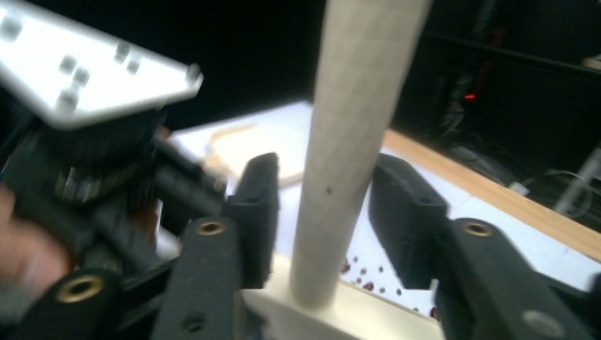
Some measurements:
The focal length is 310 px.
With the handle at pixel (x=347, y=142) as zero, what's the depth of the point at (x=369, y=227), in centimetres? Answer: 29.6 cm
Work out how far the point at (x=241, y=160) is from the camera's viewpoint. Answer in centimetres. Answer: 47.8 cm
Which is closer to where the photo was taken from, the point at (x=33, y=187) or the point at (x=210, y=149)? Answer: the point at (x=33, y=187)
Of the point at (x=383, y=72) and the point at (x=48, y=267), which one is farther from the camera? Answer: the point at (x=48, y=267)
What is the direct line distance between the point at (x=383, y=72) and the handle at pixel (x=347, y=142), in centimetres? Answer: 1.9 cm
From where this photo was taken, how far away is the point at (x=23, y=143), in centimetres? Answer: 13.0 cm
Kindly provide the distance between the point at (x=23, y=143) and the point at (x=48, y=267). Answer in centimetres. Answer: 5.5 cm
